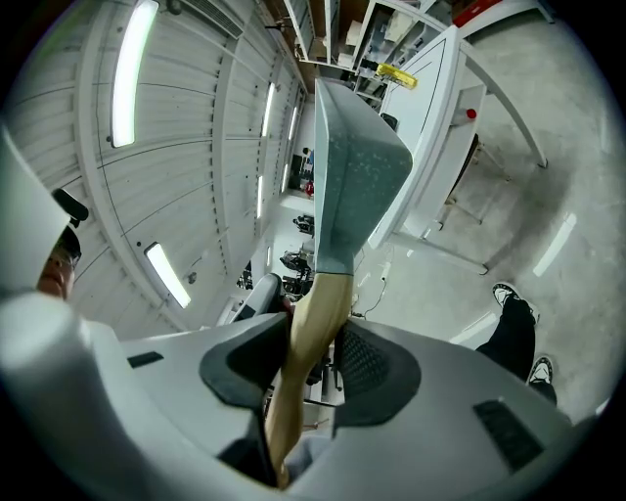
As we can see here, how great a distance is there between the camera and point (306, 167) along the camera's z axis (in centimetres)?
555.0

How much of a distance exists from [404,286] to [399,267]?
0.23 metres

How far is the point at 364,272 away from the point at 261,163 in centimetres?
413.3

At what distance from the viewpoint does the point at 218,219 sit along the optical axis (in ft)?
9.26

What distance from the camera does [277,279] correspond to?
228 mm

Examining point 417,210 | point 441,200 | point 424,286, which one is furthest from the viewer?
point 424,286

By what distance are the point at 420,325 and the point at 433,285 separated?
34.2 centimetres

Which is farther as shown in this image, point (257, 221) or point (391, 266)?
point (257, 221)

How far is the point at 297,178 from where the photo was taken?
5.82 metres

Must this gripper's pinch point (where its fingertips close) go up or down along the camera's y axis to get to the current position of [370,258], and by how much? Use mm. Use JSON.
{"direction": "down", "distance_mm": 142}

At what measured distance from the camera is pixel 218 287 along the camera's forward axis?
3540 mm

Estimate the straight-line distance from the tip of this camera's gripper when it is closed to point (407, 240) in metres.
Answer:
0.54

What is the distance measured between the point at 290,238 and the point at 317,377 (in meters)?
5.09

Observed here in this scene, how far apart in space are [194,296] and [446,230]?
13.119ft

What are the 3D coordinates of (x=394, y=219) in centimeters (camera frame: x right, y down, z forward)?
(25.5, -8.2, 41.9)

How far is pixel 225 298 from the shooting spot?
3456 mm

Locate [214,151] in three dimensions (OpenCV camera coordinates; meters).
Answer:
(-1.664, -1.619, 1.989)

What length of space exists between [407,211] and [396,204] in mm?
47

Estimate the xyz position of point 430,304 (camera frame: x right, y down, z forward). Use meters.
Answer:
(0.913, 0.453, 0.914)

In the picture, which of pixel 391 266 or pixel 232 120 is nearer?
pixel 391 266

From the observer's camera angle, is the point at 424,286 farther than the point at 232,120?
No

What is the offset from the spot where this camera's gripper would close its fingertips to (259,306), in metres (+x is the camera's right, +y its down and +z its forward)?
(-0.070, 0.036, 0.093)

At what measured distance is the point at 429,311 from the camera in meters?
0.90

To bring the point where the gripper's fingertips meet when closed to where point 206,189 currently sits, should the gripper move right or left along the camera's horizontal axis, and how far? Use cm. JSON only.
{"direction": "left", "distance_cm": 190.5}

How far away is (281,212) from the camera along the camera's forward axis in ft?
18.45

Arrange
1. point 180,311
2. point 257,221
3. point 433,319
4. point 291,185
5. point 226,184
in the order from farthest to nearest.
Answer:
point 291,185 > point 257,221 > point 226,184 > point 180,311 > point 433,319

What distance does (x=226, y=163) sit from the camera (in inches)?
100.59
